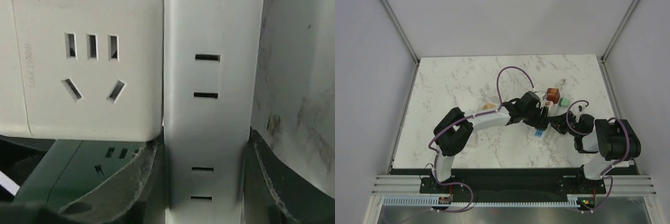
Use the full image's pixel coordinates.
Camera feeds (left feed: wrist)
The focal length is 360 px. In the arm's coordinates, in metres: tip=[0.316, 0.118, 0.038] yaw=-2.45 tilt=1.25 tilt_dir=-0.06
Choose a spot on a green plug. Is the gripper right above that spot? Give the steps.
Green plug: at (99, 169)
Going straight down, the gripper lands at: (271, 127)
Gap right in the image ≈ -0.024 m
Gap up in the image ≈ -0.016 m
Image right, in the arm's axes = (cos(yaw), sin(yaw)) = (cos(-2.45), sin(-2.45)) = (-0.770, -0.638)
Image up, in the arm's axes = (-sin(yaw), cos(yaw)) = (0.638, -0.770)
Move = gap right × image right + gap up × image up = -0.024 × (-0.770, -0.638) + (-0.016) × (0.638, -0.770) = (0.008, 0.028) m
New position = tip + move = (0.316, 0.118) + (0.008, 0.028) = (0.324, 0.146) m
Length of the move = √(0.008² + 0.028²) = 0.029 m
Lined up (within 0.02 m)? 0.029 ≥ 0.02, so no
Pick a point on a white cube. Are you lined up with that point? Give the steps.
White cube: at (71, 59)
Going straight down, the gripper lands at: (271, 127)
Gap right in the image ≈ 0.014 m (measured parallel to the ground, though from here the point appears left of the landing spot)
Gap up in the image ≈ 0.035 m
Image right, in the arm's axes = (cos(yaw), sin(yaw)) = (cos(-2.45), sin(-2.45)) = (-0.770, -0.638)
Image up, in the arm's axes = (-sin(yaw), cos(yaw)) = (0.638, -0.770)
Move = gap right × image right + gap up × image up = 0.014 × (-0.770, -0.638) + 0.035 × (0.638, -0.770) = (0.012, -0.036) m
New position = tip + move = (0.316, 0.118) + (0.012, -0.036) = (0.328, 0.082) m
Length of the move = √(0.012² + (-0.036)²) = 0.038 m
Lined up (within 0.02 m)? 0.038 ≥ 0.02, so no
